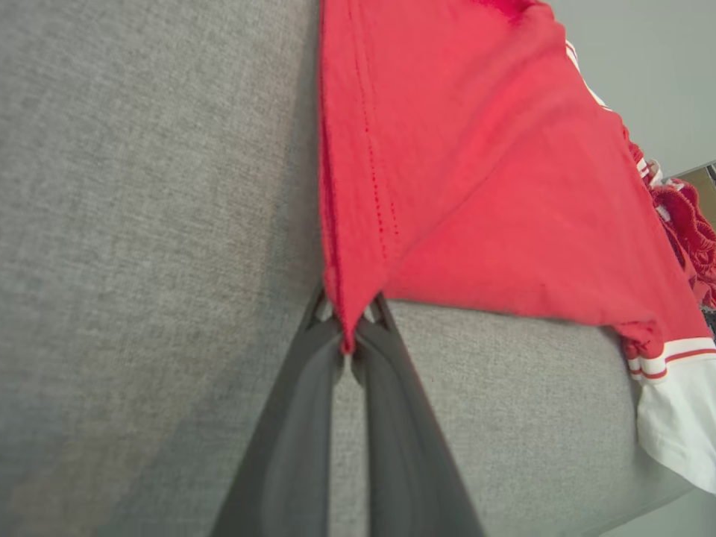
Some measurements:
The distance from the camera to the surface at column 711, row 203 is 38 inches.
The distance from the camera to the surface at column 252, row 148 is 4 inches.
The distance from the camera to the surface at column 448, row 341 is 5 inches.
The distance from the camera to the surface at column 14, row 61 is 3 inches.
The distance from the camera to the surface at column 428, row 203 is 6 inches.
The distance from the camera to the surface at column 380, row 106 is 5 inches.
